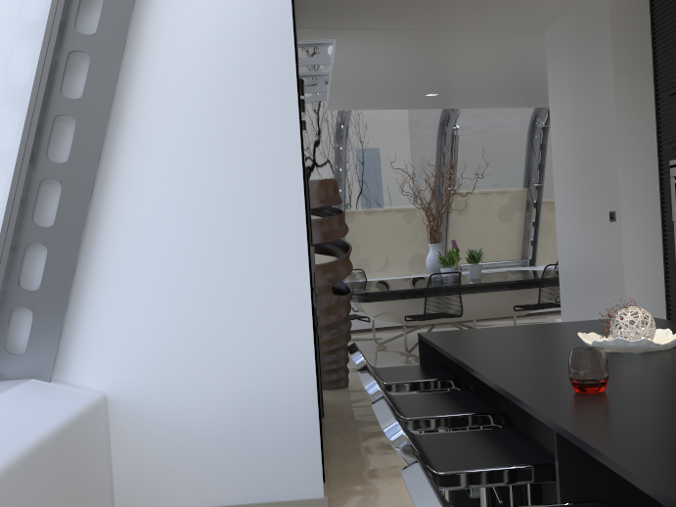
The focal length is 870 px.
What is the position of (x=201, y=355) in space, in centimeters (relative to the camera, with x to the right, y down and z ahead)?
(-64, 48, 408)

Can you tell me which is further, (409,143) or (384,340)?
(409,143)

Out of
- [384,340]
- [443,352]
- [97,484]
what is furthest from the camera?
[384,340]

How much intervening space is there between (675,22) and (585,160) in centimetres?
127

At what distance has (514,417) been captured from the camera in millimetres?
3408

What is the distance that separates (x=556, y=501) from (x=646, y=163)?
134 inches

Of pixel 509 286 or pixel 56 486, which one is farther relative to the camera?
pixel 509 286

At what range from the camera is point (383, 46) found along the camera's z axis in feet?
24.2

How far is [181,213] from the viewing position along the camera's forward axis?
408 centimetres

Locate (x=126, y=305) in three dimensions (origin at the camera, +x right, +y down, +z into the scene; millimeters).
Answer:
(-984, 244, 4071)

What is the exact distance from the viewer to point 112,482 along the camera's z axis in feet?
13.3

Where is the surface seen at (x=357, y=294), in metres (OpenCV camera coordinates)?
(0.20, 0.41, 8.65)

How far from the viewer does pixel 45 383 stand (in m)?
3.95

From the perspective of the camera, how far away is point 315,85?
10738mm

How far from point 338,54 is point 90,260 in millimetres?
4093

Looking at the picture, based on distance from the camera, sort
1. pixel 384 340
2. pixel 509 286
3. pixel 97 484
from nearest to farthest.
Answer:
pixel 97 484
pixel 509 286
pixel 384 340

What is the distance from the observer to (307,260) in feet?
13.4

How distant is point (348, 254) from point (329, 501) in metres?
3.49

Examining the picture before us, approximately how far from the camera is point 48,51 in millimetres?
3905

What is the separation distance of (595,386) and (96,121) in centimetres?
273

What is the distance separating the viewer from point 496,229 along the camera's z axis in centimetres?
1308

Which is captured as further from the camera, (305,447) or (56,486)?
(305,447)

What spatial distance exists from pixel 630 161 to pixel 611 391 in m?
3.98
